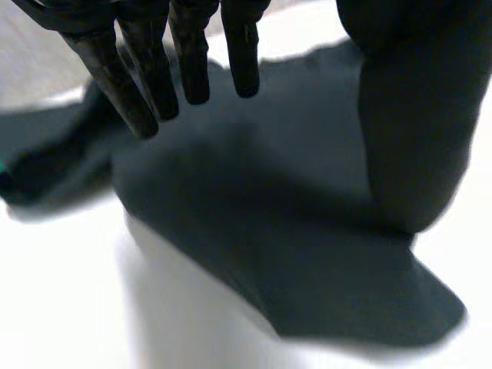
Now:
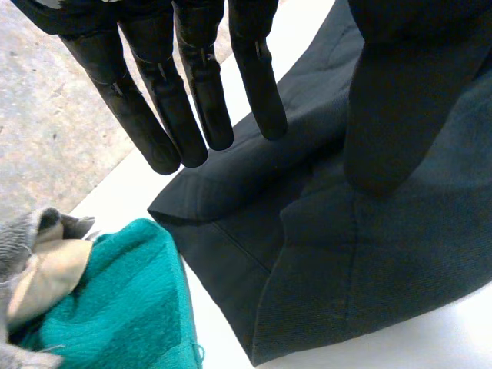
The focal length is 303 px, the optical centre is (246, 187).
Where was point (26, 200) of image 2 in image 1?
out of view
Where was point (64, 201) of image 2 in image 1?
out of view
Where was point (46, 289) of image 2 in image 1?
out of view
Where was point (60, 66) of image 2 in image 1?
out of view
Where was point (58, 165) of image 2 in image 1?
out of view
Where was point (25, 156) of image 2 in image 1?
out of view
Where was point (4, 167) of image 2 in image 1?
out of view
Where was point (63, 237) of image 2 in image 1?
out of view
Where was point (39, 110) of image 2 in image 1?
out of view
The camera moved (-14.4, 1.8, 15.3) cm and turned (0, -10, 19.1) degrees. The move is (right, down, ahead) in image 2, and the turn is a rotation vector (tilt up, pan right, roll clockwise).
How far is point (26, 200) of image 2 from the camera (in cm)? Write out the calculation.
Same point in image 1: out of view, so can't triangulate
Depth ≈ 46.3 cm
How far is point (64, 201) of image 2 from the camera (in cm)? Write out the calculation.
Same point in image 1: out of view, so can't triangulate
Depth ≈ 49.2 cm
